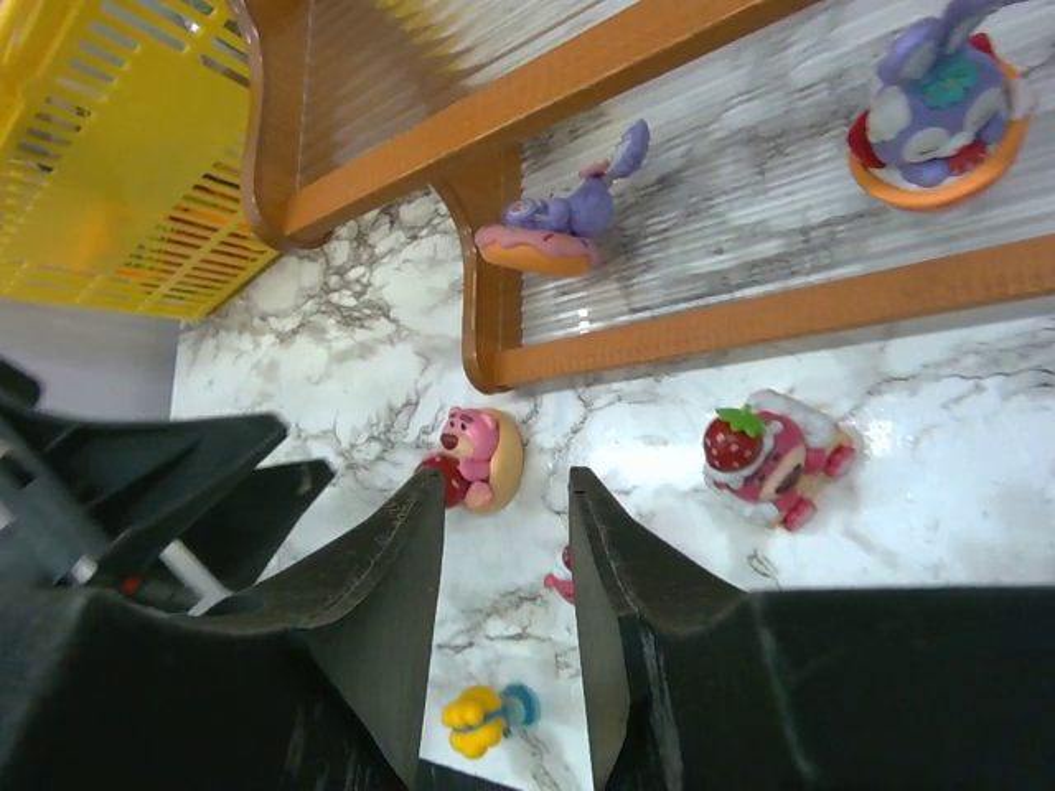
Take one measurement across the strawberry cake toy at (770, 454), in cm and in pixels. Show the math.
Real size ~ 4.6 cm
Opposite edges: (737, 498), (808, 407)
Size in pixels = sqrt((808 - 737)**2 + (498 - 407)**2) = 115 px
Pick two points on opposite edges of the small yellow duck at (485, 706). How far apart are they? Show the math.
Real size ~ 2.8 cm
Opposite edges: (473, 686), (504, 737)
Size in pixels = sqrt((504 - 473)**2 + (737 - 686)**2) = 60 px
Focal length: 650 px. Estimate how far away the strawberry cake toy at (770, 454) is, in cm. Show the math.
Distance = focal length * real size / size in pixels = 650 * 4.6 / 115 = 26.0 cm
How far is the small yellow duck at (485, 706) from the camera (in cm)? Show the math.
Distance = focal length * real size / size in pixels = 650 * 2.8 / 60 = 30.3 cm
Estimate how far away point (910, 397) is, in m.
0.259
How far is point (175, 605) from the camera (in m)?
0.278
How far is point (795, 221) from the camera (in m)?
0.299
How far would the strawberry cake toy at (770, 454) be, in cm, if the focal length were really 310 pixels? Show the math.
Distance = focal length * real size / size in pixels = 310 * 4.6 / 115 = 12.4 cm
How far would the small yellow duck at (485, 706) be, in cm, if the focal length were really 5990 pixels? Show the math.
Distance = focal length * real size / size in pixels = 5990 * 2.8 / 60 = 279.5 cm
